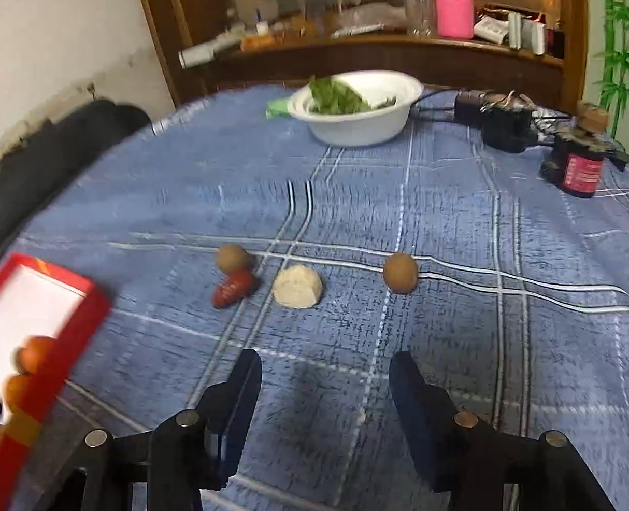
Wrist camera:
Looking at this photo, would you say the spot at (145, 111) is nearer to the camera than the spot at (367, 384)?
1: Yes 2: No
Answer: 2
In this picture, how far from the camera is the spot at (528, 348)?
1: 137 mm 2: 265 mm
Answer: 1
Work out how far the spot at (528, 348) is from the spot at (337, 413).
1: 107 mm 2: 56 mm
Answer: 1
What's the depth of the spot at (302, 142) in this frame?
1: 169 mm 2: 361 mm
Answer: 2
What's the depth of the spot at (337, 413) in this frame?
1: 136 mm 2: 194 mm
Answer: 1
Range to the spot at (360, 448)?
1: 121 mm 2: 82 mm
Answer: 1
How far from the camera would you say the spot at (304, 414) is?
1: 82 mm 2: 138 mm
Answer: 2
